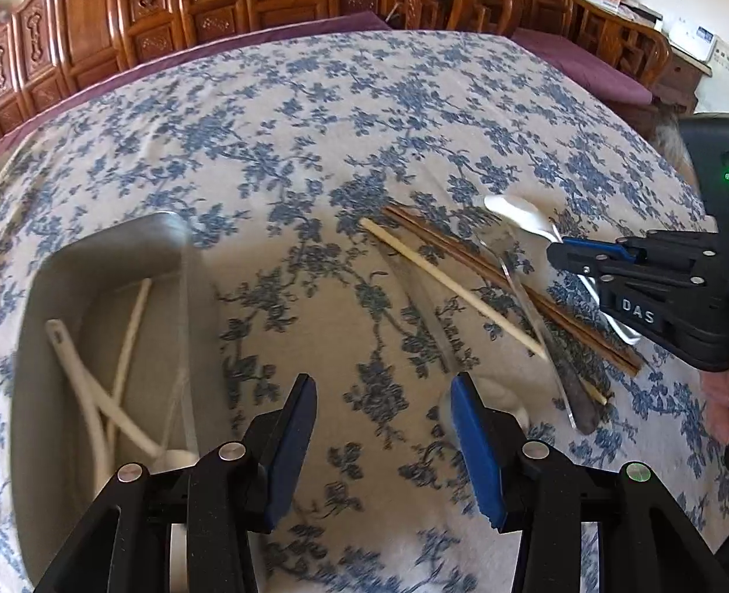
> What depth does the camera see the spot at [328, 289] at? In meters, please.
Roughly 0.216 m.
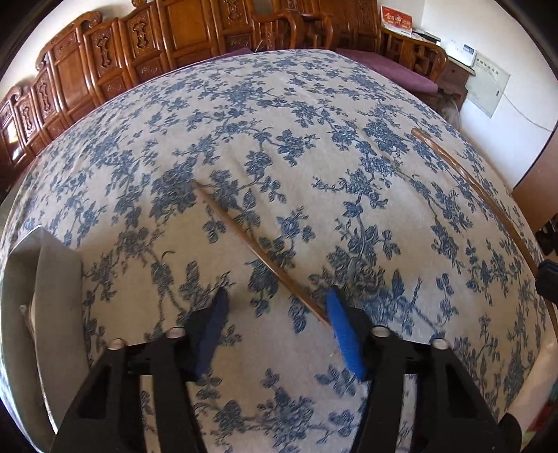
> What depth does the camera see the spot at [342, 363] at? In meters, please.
Roughly 0.106 m.
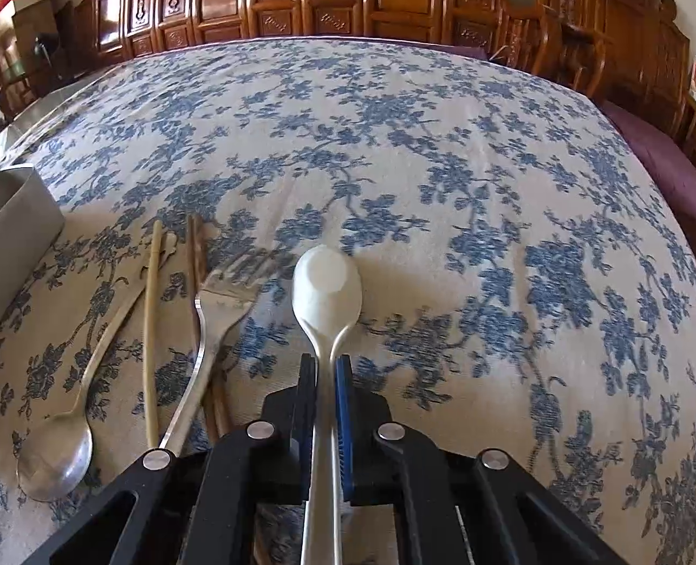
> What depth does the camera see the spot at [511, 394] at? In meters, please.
Roughly 0.126 m.
